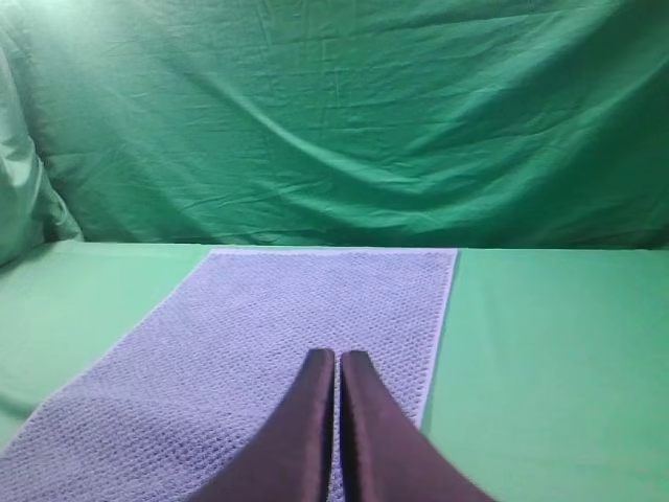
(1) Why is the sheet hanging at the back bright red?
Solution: The sheet at the back is actually green, not red.
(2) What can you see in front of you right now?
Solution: I can see a pale bluish cloth on a green surface, a wrinkled green backdrop, and dark gripper fingers.
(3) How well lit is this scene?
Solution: Fairly bright and even
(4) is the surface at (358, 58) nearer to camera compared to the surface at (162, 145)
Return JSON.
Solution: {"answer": true}
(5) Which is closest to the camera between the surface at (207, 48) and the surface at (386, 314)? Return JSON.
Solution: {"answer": "surface at (386, 314)"}
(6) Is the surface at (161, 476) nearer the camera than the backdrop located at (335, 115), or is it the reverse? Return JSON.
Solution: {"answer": "surface at (161, 476)"}
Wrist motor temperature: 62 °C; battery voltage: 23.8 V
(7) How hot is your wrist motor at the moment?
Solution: My wrist motor is at 62 °C.
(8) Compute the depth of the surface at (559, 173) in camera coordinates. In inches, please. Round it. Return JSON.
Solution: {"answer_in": 27}
